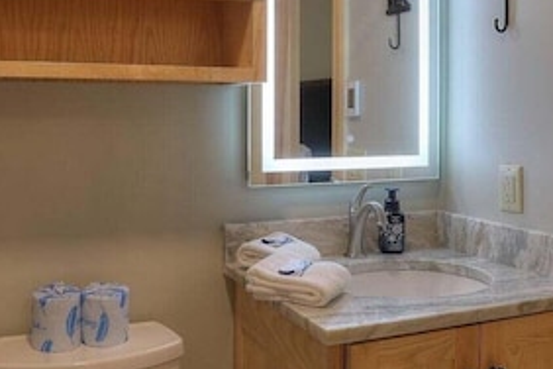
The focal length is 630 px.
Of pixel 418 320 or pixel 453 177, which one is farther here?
pixel 453 177

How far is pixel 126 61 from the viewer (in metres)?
1.51

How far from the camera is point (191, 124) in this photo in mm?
1621

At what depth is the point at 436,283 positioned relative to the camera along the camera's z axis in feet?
5.68

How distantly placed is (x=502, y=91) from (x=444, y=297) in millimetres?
624

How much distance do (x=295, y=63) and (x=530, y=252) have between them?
774mm

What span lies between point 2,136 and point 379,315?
93 cm

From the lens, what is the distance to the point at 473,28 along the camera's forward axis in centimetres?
181

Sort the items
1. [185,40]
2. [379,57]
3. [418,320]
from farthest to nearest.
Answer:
[379,57]
[185,40]
[418,320]

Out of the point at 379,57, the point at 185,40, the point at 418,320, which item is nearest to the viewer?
the point at 418,320

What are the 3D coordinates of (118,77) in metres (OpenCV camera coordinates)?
(-0.33, -0.23, 1.30)

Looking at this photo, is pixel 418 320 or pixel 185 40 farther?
pixel 185 40

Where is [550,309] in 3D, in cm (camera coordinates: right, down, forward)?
(59, 26, 145)

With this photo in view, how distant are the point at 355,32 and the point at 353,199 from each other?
484 mm

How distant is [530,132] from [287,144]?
63cm

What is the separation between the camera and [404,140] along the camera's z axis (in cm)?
192

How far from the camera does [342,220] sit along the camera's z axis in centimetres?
180

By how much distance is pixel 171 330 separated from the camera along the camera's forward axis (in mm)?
1596

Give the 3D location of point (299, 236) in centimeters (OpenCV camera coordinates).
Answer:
(6, 13, 174)

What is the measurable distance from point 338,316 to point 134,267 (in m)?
0.58

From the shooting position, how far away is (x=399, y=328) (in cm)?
127

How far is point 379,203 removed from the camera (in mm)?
1878
